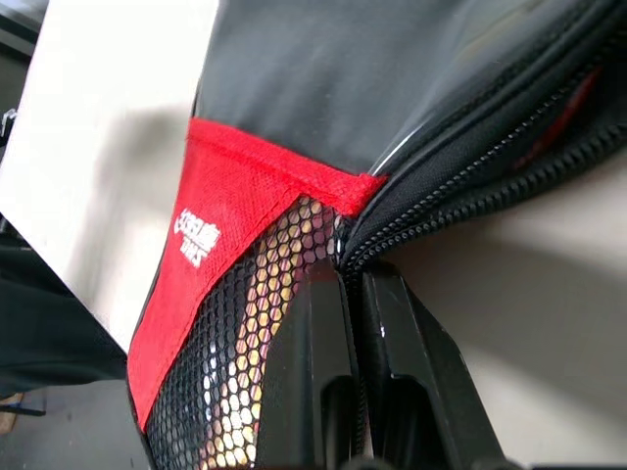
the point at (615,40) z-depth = 76 mm
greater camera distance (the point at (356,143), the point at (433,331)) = the point at (356,143)
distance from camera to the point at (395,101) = 101 mm
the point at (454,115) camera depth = 74 mm
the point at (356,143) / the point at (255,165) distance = 33 mm
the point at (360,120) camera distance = 108 mm
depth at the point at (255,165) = 120 mm
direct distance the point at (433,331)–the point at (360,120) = 64 mm
